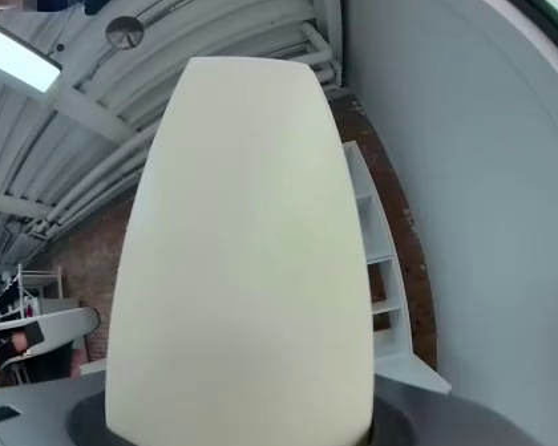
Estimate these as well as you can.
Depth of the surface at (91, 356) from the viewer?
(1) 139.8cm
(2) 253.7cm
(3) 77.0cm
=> 1
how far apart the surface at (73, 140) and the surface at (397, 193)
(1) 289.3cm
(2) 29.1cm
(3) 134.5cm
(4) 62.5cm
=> 1
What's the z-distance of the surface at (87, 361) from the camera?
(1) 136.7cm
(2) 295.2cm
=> 1
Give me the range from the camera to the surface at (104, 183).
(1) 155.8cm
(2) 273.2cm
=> 1
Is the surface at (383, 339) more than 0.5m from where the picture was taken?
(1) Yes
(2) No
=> 1
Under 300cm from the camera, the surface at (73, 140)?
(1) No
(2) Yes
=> 2
